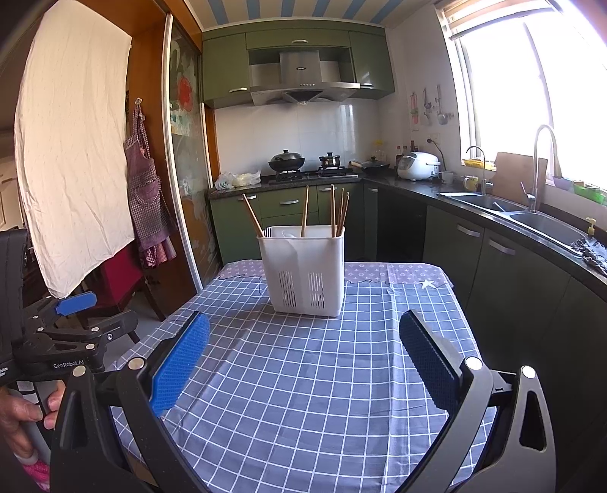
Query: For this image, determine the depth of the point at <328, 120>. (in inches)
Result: The depth is 83.5 inches.
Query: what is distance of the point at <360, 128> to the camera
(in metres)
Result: It's 2.181 metres away.
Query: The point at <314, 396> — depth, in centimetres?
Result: Roughly 26.6 centimetres from the viewpoint.
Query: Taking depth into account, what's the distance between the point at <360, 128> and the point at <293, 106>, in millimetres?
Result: I'd say 732 millimetres.
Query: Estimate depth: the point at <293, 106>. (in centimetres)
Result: It's 203.0 centimetres away.
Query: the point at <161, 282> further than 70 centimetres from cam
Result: yes
